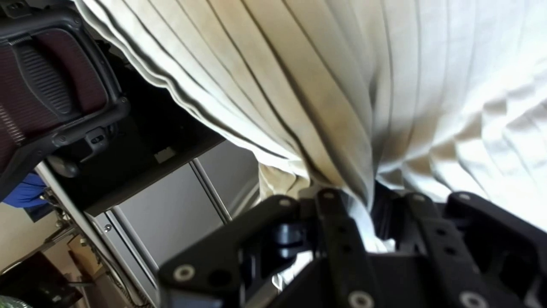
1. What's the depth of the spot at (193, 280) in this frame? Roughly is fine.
It's 3 in away.
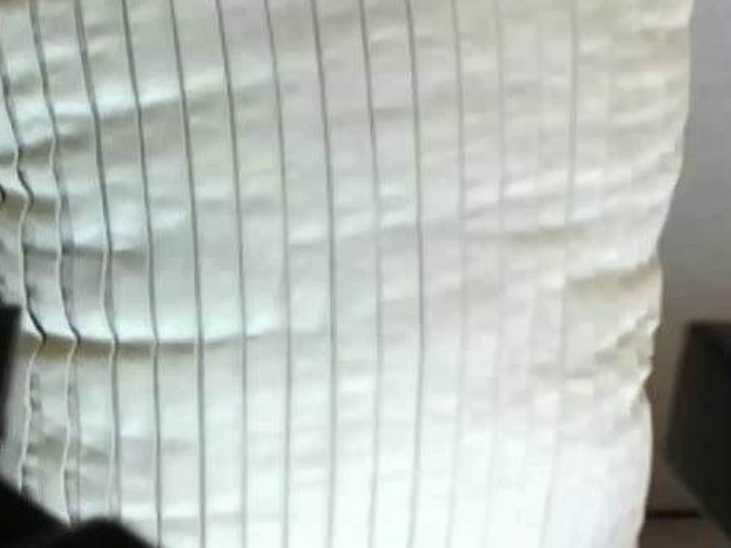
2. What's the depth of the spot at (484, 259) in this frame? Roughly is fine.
It's 15 in away.
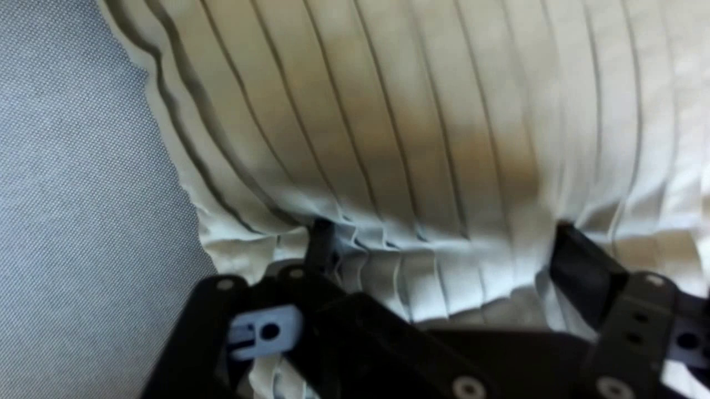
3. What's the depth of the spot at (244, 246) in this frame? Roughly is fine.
It's 6 in away.
